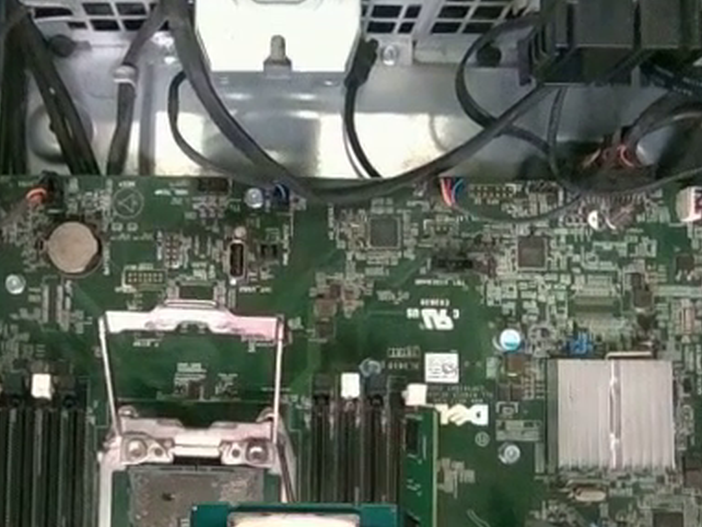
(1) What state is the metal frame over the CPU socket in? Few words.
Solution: Open, lifted up
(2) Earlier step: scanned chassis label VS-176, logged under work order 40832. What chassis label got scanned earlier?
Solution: The scanned chassis label was VS-176.
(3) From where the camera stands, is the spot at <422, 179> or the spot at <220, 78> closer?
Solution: the spot at <220, 78>
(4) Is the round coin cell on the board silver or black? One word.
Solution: Silver
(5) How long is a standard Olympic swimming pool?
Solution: A standard Olympic pool is 50 metres long.
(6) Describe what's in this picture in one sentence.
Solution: A green Dell motherboard sits in a metal case with black cables along the top, memory slots, a finned heatsink and a CPU socket with its metal frame raised.
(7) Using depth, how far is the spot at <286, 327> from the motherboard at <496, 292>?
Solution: 0.084 m
